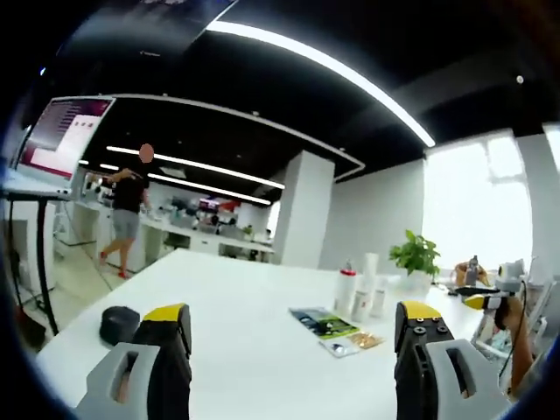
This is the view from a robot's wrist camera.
depth of the small gold-printed sachet at (364, 340)
Round it. Answer in a sentence.
The small gold-printed sachet at (364, 340) is at a depth of 31 cm.
the depth at the green-and-black leaflet at (319, 322)? Round it. Answer in a sentence.
In this image, the depth of the green-and-black leaflet at (319, 322) is roughly 39 cm.
Between the potted plant at (416, 258) and the spot at pixel (262, 204), which is at greater depth? Answer in a sentence.
Of the potted plant at (416, 258) and the spot at pixel (262, 204), the one with the larger depth is the spot at pixel (262, 204).
Tell me: the spot at pixel (422, 311) or the red-capped bottle at (346, 291), which is nearer the camera? Answer in a sentence.
Looking at the spot at pixel (422, 311) and the red-capped bottle at (346, 291), the camera sits closer to the spot at pixel (422, 311).
which of the spot at pixel (256, 144) and the spot at pixel (193, 158) does the camera see from farther away
Answer in a sentence.
Checking the spot at pixel (256, 144) against the spot at pixel (193, 158), the farther from the camera turns out to be the spot at pixel (193, 158).
please estimate depth for the spot at pixel (359, 296)
Round it. Answer in a sentence.
The z-distance from the camera to the spot at pixel (359, 296) is 43 cm.
